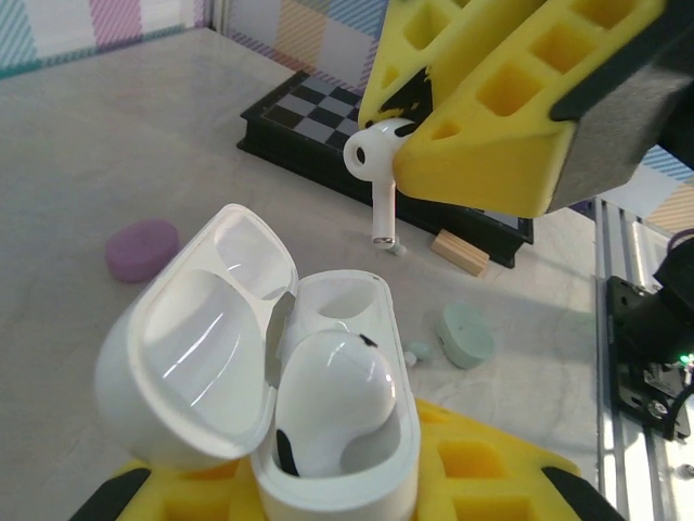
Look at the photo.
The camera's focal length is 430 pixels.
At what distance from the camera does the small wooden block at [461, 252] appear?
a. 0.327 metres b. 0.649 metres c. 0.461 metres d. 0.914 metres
c
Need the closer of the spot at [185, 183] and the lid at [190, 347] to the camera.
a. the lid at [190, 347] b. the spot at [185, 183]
a
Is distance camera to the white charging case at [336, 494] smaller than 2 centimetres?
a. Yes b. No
b
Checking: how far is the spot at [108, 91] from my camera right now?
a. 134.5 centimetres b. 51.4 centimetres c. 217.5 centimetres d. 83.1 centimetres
b
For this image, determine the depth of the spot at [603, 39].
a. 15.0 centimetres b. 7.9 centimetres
b
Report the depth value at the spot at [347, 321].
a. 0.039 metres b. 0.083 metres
b
